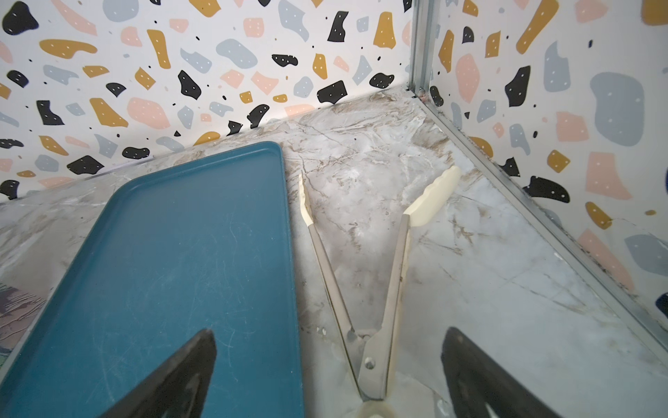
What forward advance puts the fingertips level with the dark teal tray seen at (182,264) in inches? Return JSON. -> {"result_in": 6}
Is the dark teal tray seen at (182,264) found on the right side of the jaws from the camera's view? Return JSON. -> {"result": false}
